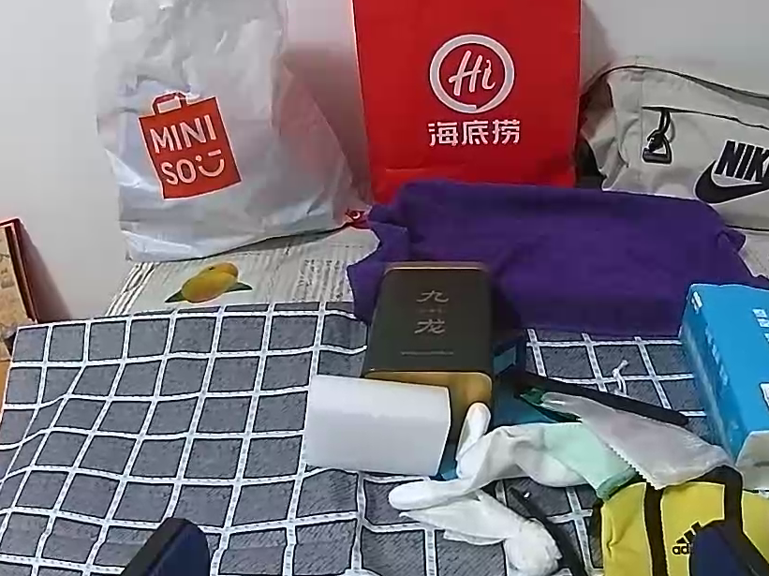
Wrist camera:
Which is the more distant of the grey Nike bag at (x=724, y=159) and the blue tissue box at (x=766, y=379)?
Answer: The grey Nike bag
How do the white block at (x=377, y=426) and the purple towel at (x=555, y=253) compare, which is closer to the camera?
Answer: The white block
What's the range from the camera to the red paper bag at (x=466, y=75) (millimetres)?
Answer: 533 millimetres
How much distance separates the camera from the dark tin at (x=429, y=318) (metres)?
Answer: 0.369 metres
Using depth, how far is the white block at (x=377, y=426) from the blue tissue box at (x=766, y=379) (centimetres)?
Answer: 24.0 centimetres
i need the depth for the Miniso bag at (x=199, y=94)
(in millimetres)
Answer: 433 millimetres
